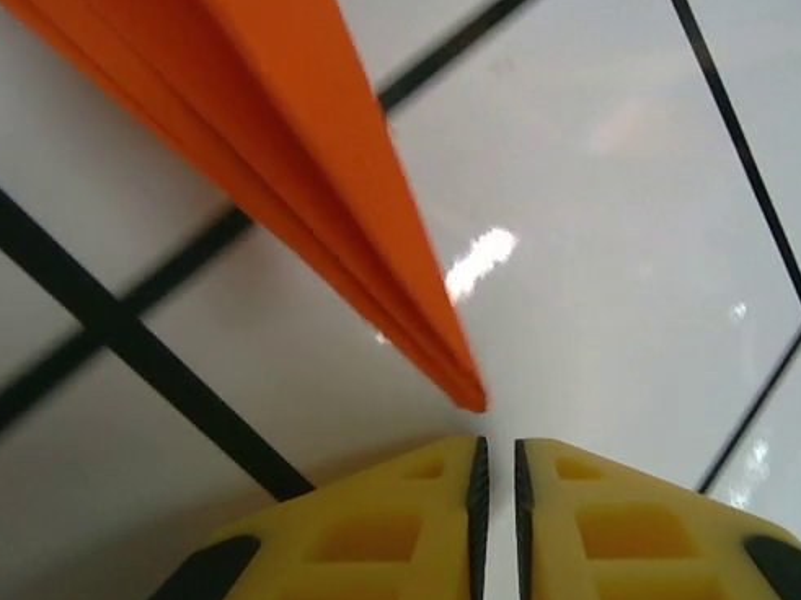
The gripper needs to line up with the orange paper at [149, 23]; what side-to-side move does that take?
Close to 3.5 centimetres left.
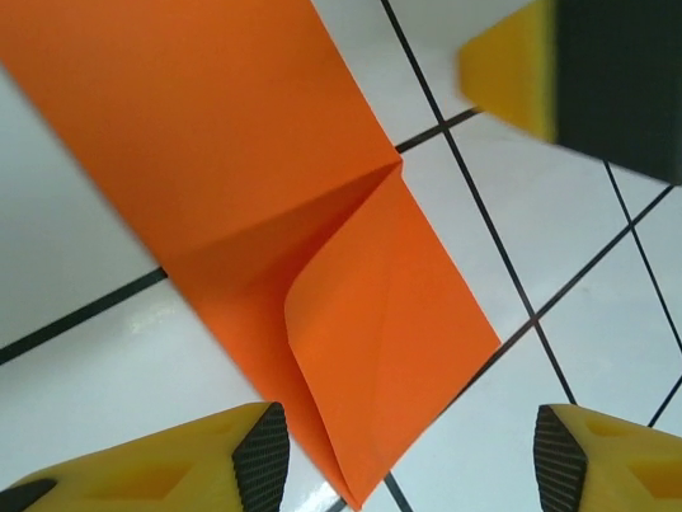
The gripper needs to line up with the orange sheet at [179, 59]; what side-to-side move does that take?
Close to 7.5 centimetres left.
